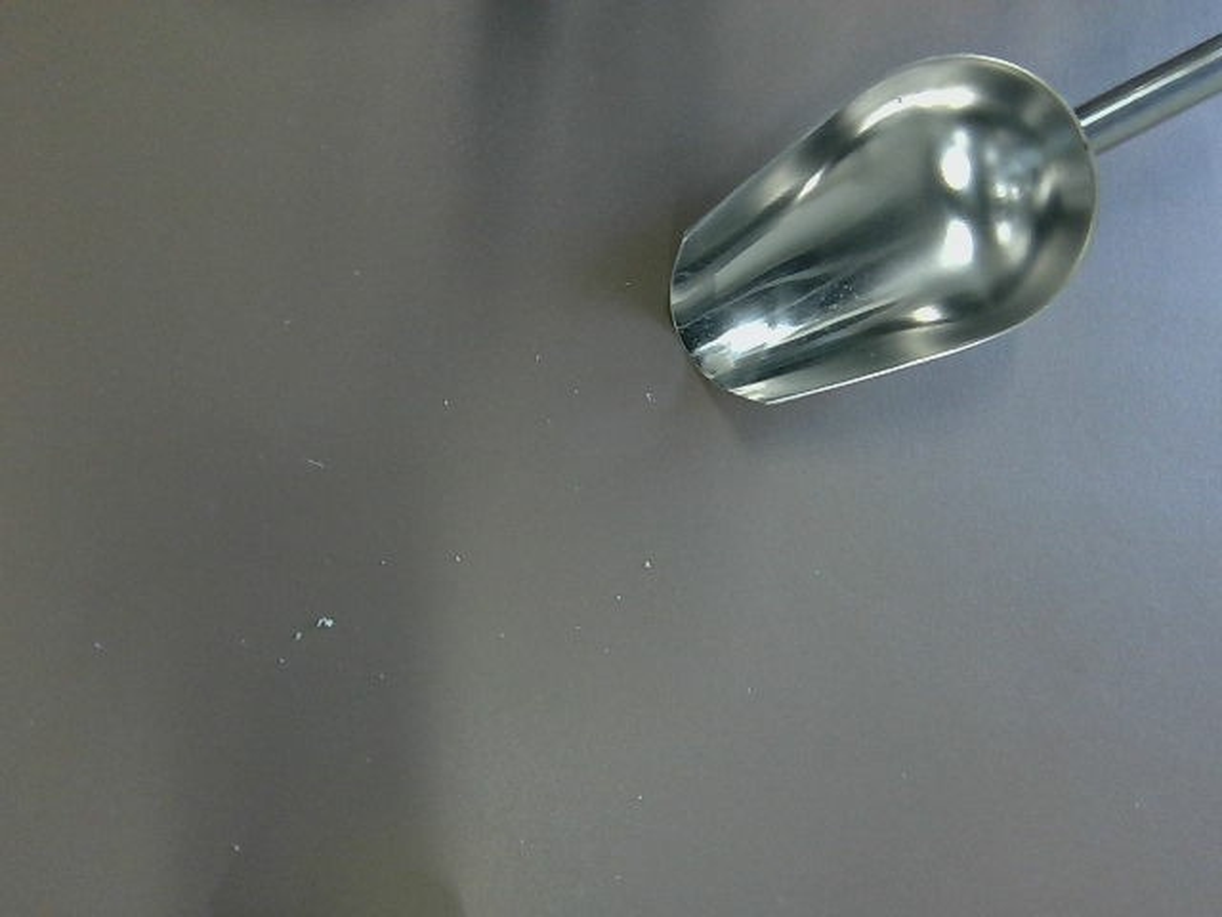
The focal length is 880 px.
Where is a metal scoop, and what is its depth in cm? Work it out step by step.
Location: (927, 218)
Endpoints: (701, 368), (1145, 72)
Apparent size = sqrt((1145 - 701)^2 + (368 - 72)^2) = 534 px
Physical size: about 17.9 cm
Distance = focal length * physical size / apparent size = 880 * 17.9 / 534 = 29.5 cm
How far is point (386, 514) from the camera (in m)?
0.318
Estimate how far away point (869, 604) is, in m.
0.334
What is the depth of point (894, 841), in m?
0.335
